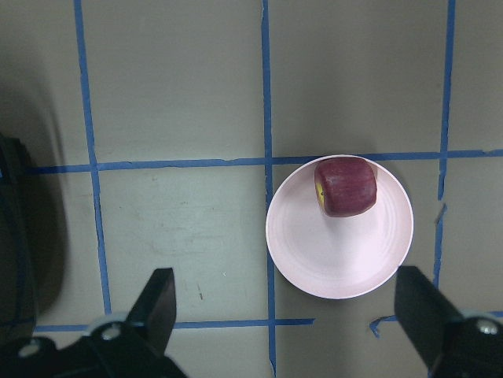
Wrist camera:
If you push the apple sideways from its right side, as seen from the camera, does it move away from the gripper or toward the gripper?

toward the gripper

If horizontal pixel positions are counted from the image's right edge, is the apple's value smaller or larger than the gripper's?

smaller

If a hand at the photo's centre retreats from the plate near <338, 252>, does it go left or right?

left

